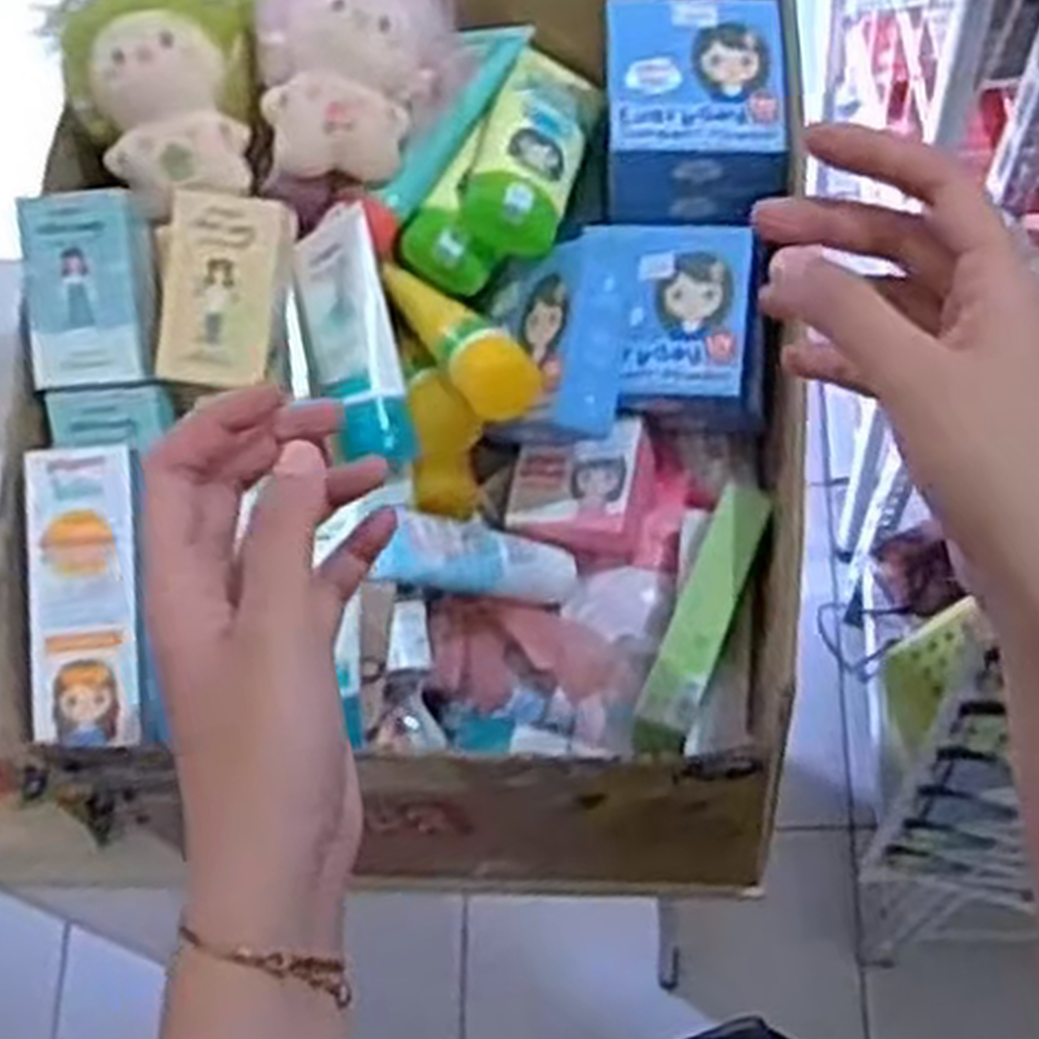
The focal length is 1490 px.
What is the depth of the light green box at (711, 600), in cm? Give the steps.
Endpoints: (745, 481), (658, 753)
Physical size ≈ 12.7 cm
Size in the image = √((745 − 658)² + (753 − 481)²) = 286 px
Distance from the camera = focal length × physical size ÷ size in the image = 1490 × 12.7 ÷ 286 = 66.2 cm
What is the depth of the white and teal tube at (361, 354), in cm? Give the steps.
Endpoints: (331, 208), (394, 470)
Physical size ≈ 12.2 cm
Size in the image = √((394 − 331)² + (470 − 208)²) = 269 px
Distance from the camera = focal length × physical size ÷ size in the image = 1490 × 12.2 ÷ 269 = 67.6 cm
